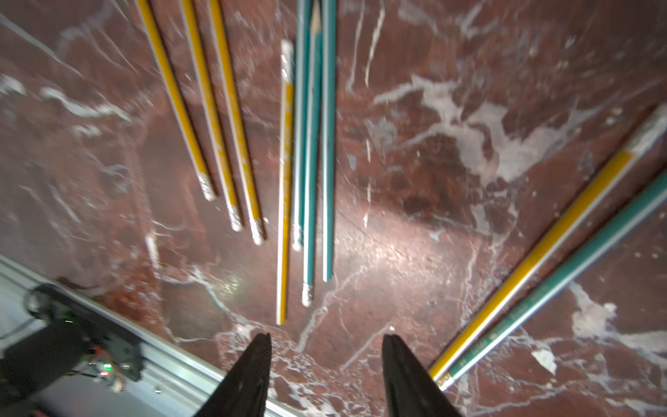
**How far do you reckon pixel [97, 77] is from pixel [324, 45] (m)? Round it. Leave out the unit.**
0.20

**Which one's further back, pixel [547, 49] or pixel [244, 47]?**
pixel [244, 47]

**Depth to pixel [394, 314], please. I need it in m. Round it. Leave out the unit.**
0.16

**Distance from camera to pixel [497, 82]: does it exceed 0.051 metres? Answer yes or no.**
Yes

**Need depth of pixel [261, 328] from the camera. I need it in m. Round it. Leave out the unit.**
0.21

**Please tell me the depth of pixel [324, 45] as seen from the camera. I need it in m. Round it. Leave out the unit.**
0.13

